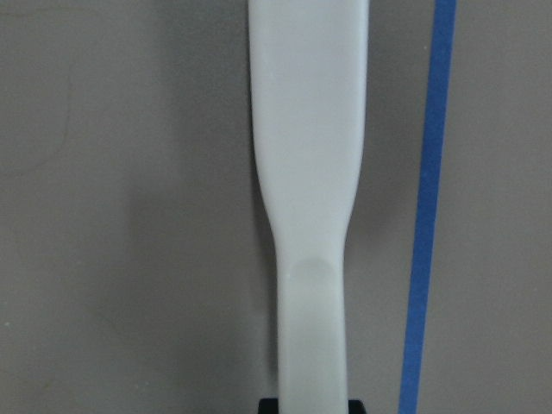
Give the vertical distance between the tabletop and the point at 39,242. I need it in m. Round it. Approximately 0.00 m
